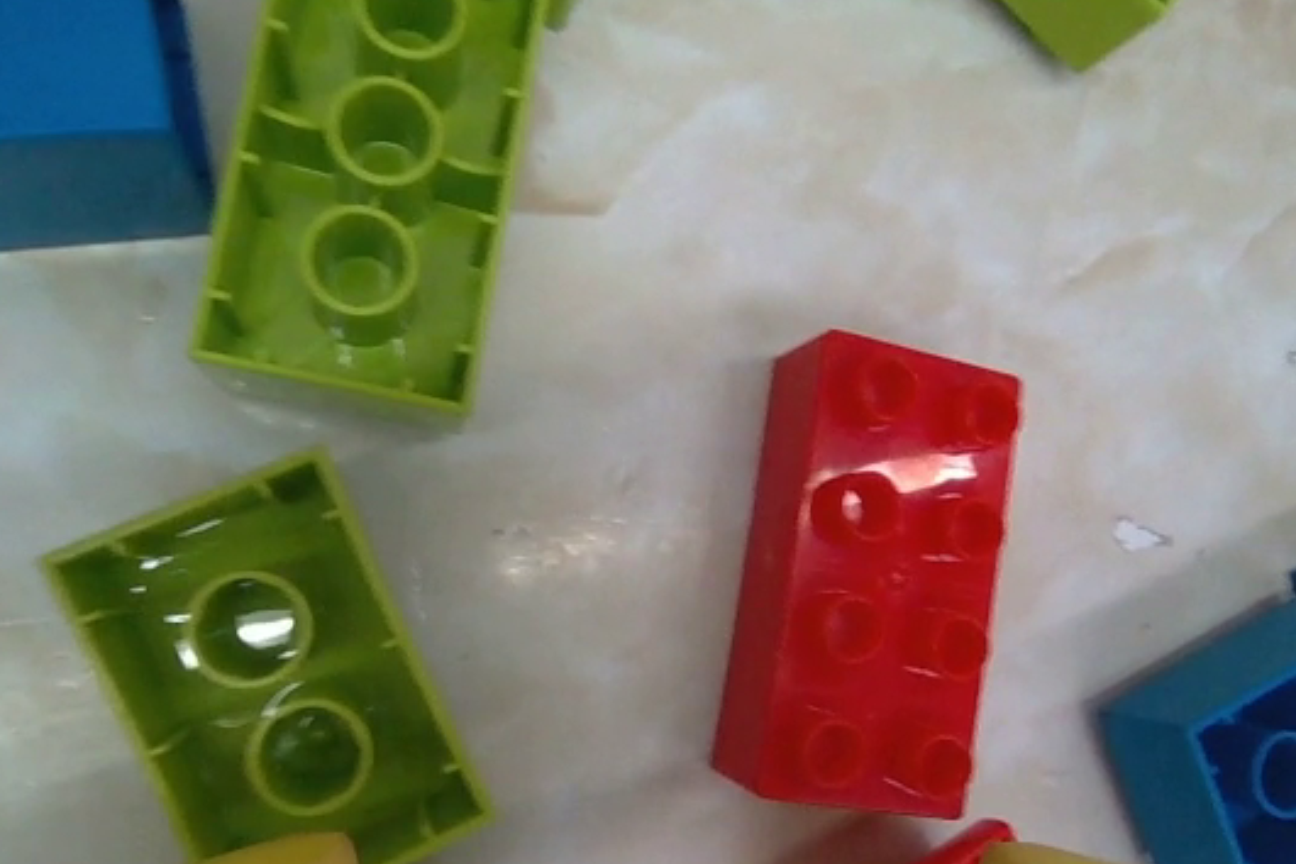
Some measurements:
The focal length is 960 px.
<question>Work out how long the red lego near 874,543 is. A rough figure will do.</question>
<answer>About 6 cm.</answer>
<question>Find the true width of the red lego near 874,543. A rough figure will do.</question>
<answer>About 3 cm.</answer>
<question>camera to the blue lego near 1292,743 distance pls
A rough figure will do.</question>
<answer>About 15 cm.</answer>
